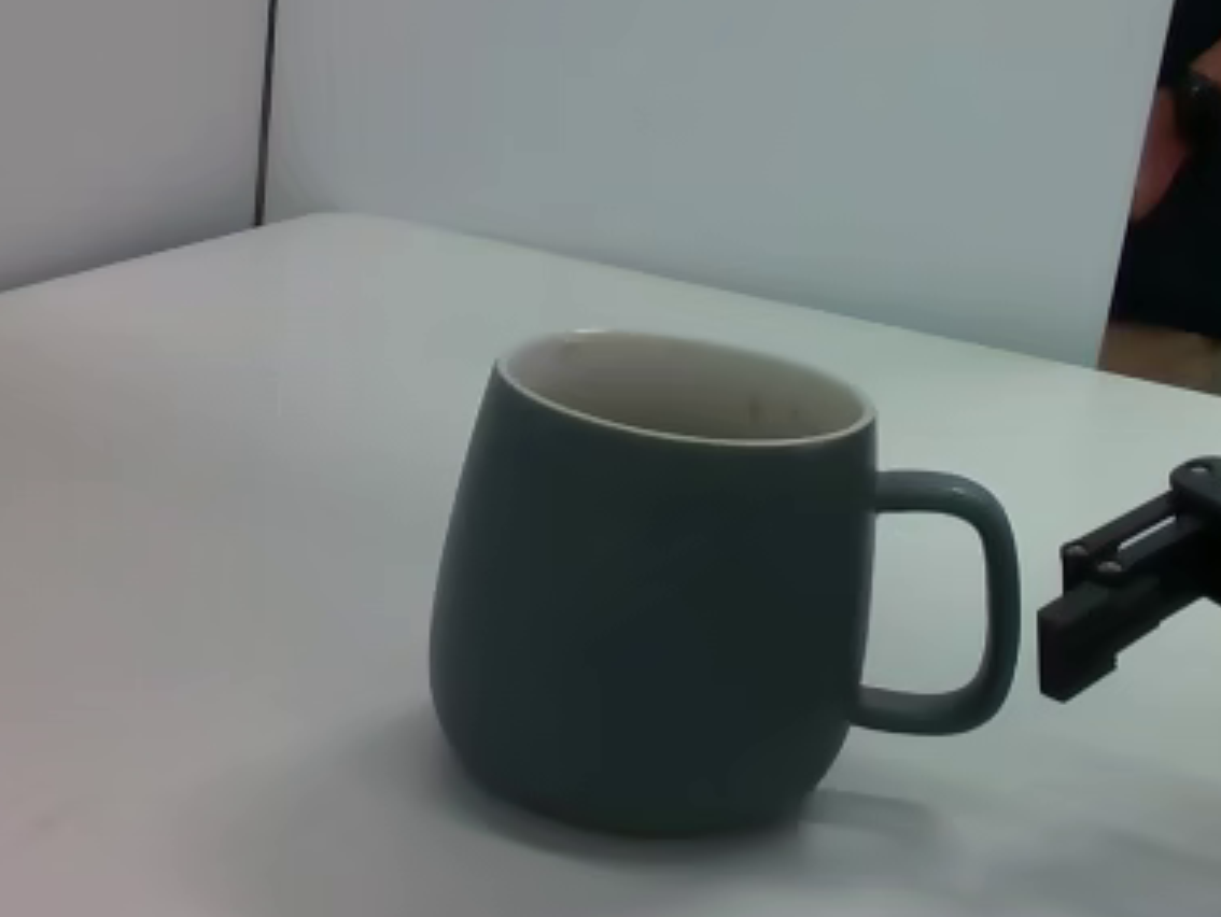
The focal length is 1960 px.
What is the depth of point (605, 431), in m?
0.380
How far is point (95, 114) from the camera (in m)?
0.764
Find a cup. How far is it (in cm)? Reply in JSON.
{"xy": [654, 586], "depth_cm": 38.7}
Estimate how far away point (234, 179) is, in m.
0.876
